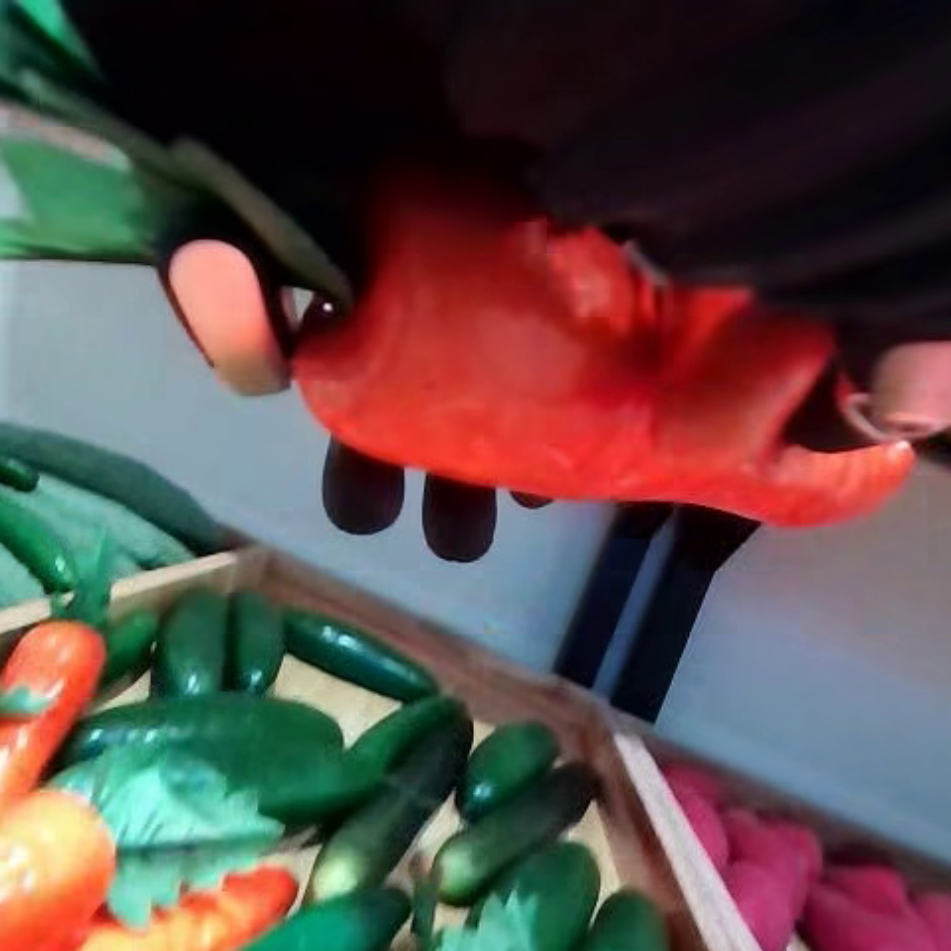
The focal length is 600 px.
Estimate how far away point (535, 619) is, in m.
0.622
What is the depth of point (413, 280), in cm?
9.1
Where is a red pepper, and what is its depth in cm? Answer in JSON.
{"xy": [557, 377], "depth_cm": 9.5}
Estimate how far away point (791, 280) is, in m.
0.061
